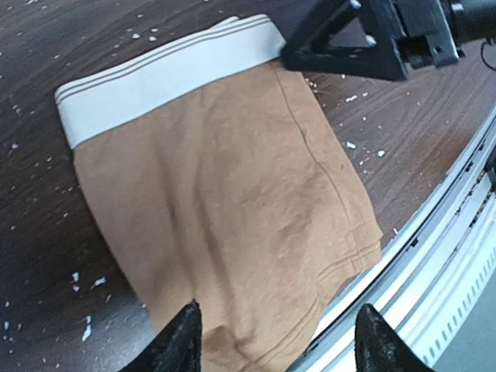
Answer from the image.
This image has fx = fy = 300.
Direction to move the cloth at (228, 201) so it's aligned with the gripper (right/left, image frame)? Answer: Right.
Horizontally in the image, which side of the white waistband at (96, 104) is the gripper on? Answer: Right.
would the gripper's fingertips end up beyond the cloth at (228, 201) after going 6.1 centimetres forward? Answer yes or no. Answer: No.
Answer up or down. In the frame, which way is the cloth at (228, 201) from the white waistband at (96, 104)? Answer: Down.
